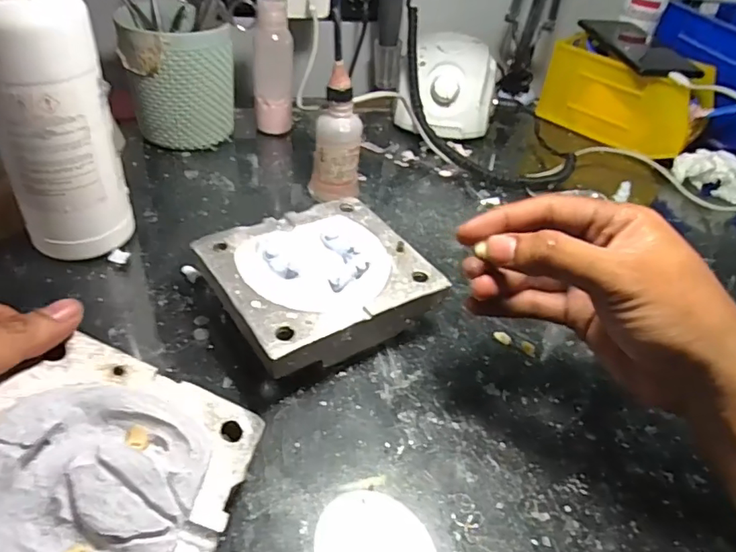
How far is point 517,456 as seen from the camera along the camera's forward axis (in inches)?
11.71

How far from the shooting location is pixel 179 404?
0.821 ft

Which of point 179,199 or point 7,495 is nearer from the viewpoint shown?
point 7,495

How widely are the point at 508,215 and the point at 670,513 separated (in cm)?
17.8

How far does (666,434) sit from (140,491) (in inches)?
11.25

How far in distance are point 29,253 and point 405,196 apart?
0.302 metres

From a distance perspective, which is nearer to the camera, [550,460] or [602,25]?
[550,460]

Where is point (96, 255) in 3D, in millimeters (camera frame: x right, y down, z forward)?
(-191, -14, 377)

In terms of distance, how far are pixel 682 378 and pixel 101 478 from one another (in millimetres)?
249

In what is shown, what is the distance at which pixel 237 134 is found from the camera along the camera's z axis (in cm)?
55.1

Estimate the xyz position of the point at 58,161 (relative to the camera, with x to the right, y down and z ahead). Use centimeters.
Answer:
(-18.8, -7.0, 32.6)

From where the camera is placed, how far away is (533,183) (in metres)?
0.516

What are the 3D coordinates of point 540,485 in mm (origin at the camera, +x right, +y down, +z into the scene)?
(92, 112, 286)

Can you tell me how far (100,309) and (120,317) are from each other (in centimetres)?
1.5

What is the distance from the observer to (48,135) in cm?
31.5

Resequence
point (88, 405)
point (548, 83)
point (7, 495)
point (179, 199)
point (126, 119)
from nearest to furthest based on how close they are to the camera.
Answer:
point (7, 495), point (88, 405), point (179, 199), point (126, 119), point (548, 83)

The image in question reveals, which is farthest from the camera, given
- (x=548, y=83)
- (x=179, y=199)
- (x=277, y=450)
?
(x=548, y=83)

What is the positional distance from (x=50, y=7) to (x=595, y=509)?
1.293 feet

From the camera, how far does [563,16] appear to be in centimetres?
69.4

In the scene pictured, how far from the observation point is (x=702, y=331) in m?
0.232

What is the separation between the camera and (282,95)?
0.529m

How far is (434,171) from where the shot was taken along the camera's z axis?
0.532 m

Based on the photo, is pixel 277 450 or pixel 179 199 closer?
pixel 277 450
